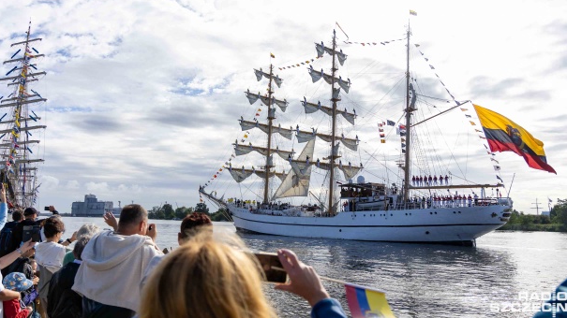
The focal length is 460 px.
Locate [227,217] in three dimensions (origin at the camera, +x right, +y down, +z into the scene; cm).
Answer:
(-888, 927, 7223)

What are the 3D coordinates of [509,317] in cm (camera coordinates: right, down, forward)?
(571, 402, 1156)

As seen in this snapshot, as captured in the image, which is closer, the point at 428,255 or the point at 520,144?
the point at 520,144

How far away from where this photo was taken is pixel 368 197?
47659 millimetres

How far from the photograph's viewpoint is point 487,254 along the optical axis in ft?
102

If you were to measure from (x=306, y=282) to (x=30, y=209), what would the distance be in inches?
253

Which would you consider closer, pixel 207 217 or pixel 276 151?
pixel 207 217

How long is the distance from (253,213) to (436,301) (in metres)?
47.6

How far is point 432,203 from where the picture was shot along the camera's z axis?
41.5 m

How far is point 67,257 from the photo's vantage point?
491 centimetres

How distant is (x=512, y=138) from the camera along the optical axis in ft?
76.2

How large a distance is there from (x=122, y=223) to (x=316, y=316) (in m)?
2.65

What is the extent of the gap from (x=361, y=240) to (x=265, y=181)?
69.7 ft

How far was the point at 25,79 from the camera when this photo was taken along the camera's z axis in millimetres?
58903

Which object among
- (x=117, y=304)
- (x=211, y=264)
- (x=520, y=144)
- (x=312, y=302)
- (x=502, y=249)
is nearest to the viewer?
(x=211, y=264)

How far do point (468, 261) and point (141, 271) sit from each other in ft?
84.4

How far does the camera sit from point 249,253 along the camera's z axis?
5.58 feet

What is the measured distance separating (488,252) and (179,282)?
116ft

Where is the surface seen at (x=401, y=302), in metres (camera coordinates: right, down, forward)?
(3.38, 4.11, 13.06)

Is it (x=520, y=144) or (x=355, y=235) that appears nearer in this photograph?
(x=520, y=144)

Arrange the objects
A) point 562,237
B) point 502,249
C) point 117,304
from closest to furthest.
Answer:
1. point 117,304
2. point 502,249
3. point 562,237

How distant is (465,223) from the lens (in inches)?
1561

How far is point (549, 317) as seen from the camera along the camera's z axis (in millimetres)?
1168
